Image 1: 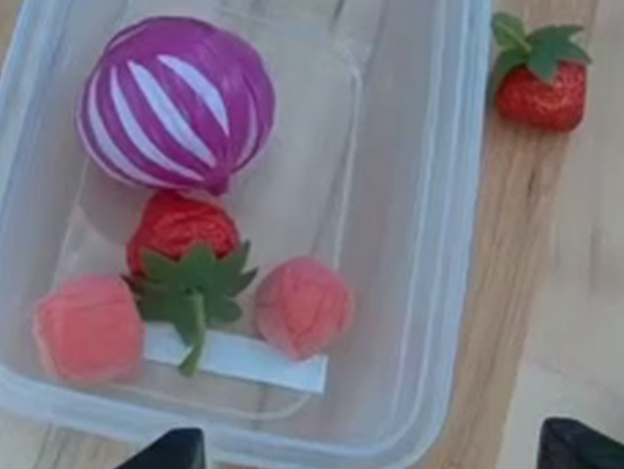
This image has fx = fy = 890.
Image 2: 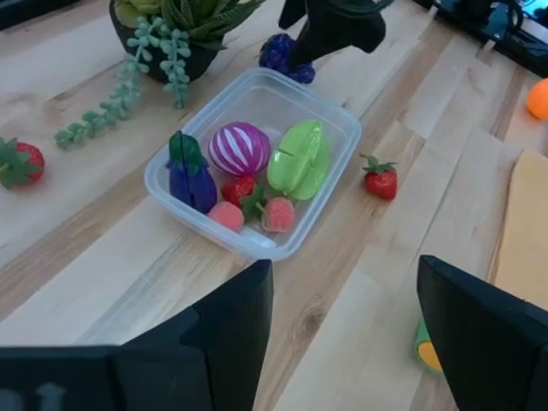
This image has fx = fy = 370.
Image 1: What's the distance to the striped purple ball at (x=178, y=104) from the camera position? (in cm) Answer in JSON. {"result_cm": 22.5}
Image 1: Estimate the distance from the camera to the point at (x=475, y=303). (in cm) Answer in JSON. {"result_cm": 28.9}
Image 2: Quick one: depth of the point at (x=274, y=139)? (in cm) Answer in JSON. {"result_cm": 37.6}
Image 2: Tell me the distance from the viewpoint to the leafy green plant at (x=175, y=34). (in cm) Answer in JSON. {"result_cm": 32.3}
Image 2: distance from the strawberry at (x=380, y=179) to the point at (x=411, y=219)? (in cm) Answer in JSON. {"result_cm": 5.3}
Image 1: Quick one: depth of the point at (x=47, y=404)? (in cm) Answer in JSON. {"result_cm": 18.8}
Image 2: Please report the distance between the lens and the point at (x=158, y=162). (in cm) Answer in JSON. {"result_cm": 27.0}
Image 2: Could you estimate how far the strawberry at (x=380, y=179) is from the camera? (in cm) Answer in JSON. {"result_cm": 34.3}
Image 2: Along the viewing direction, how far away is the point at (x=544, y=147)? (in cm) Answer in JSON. {"result_cm": 46.4}
